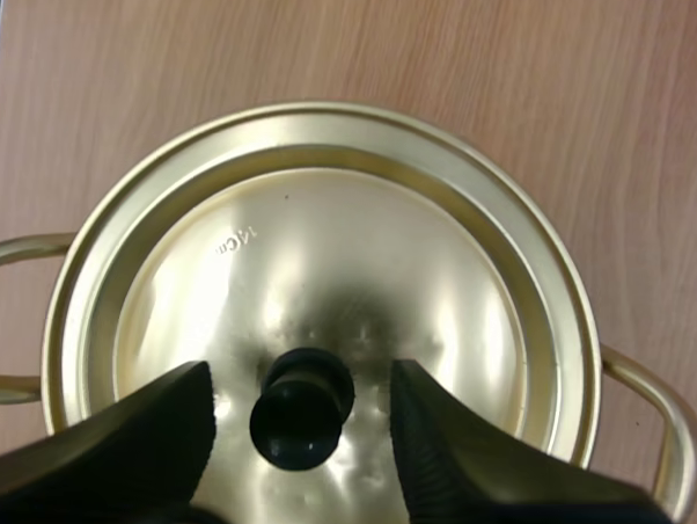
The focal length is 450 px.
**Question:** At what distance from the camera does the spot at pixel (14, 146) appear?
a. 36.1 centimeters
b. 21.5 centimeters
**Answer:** b

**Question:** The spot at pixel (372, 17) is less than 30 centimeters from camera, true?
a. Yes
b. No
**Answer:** a

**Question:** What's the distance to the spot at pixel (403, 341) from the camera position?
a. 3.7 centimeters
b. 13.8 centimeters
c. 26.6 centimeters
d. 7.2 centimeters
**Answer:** b

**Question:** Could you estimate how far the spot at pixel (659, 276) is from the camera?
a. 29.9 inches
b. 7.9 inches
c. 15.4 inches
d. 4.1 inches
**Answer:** b

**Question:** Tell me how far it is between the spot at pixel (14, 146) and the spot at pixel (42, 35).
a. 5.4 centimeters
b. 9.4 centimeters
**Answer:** a

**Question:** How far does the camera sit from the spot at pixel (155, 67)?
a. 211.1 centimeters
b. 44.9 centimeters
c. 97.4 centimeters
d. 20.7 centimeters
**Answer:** d

